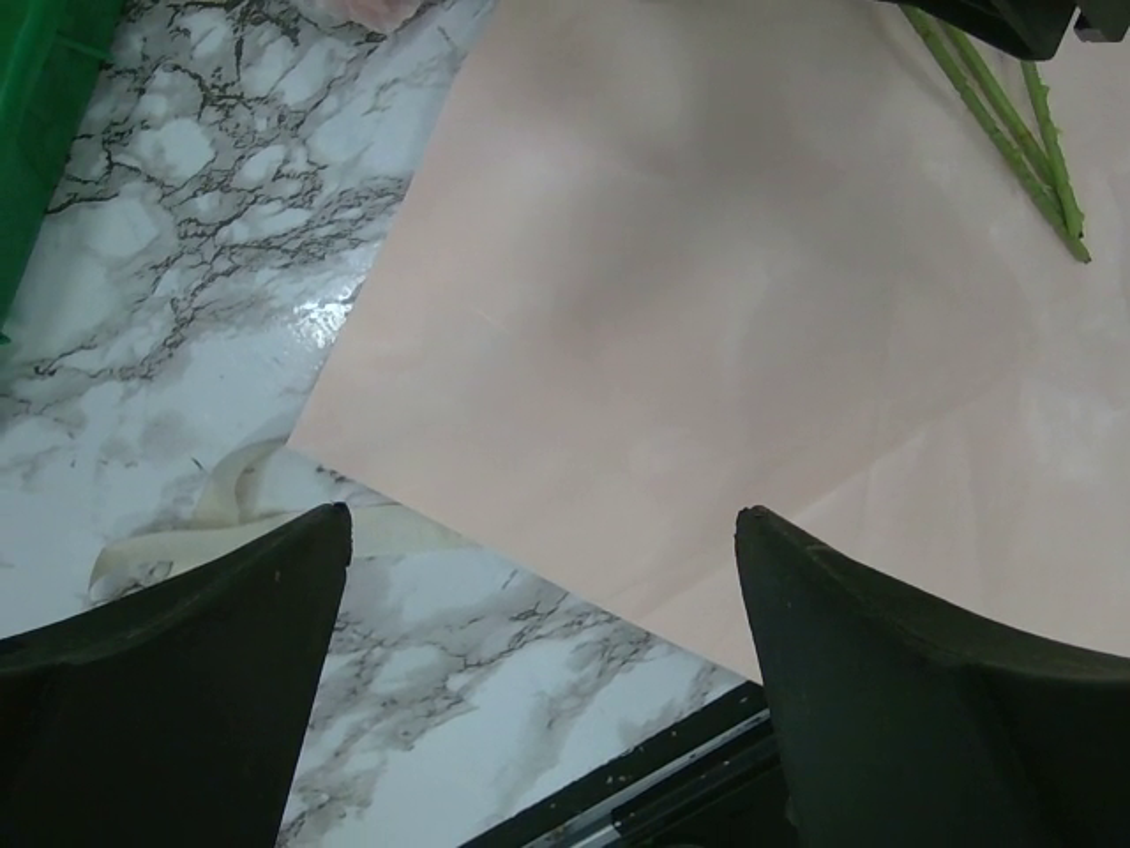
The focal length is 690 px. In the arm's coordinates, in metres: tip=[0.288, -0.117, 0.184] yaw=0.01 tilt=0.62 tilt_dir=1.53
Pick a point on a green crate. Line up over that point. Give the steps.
Green crate: pixel (53, 39)
Where the gripper would land: (543, 379)
Gap right in the picture ≈ -0.159 m
Gap up in the picture ≈ 0.125 m
Picture right, in the arm's axes = (cos(yaw), sin(yaw)) = (cos(0.01), sin(0.01)) = (1.000, 0.010)
Picture up, in the arm's axes = (-sin(yaw), cos(yaw)) = (-0.010, 1.000)
Move = gap right × picture right + gap up × picture up = -0.159 × (1.000, 0.010) + 0.125 × (-0.010, 1.000) = (-0.160, 0.123) m
Target = tip + move = (0.288, -0.117) + (-0.160, 0.123) = (0.128, 0.006) m
Distance to move = √((-0.160)² + 0.123²) = 0.202 m
Lined up before moving (within 0.02 m)? 0.202 ≥ 0.02, so no
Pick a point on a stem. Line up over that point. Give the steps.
Stem: pixel (1072, 216)
Where the gripper would land: (543, 379)
Gap right in the picture ≈ 0.228 m
Gap up in the picture ≈ 0.070 m
Picture right, in the arm's axes = (cos(yaw), sin(yaw)) = (cos(0.01), sin(0.01)) = (1.000, 0.010)
Picture up, in the arm's axes = (-sin(yaw), cos(yaw)) = (-0.010, 1.000)
Move = gap right × picture right + gap up × picture up = 0.228 × (1.000, 0.010) + 0.070 × (-0.010, 1.000) = (0.227, 0.072) m
Target = tip + move = (0.288, -0.117) + (0.227, 0.072) = (0.515, -0.045) m
Distance to move = √(0.227² + 0.072²) = 0.238 m
Lined up before moving (within 0.02 m)? 0.238 ≥ 0.02, so no
